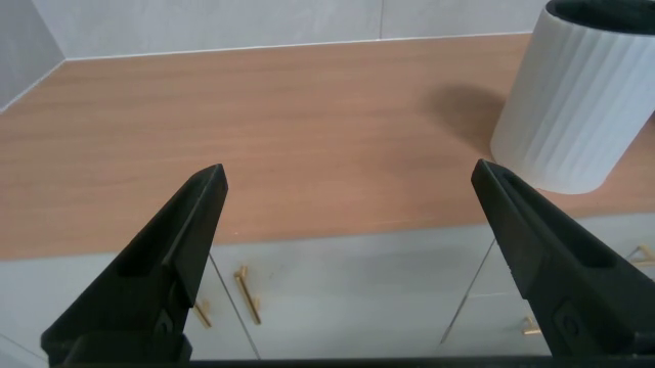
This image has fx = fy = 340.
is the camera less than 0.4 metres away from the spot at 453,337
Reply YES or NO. NO
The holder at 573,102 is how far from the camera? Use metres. 0.364
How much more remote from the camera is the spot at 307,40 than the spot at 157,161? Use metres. 0.318
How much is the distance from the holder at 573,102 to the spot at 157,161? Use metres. 0.542
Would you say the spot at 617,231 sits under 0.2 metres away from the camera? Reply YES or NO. NO
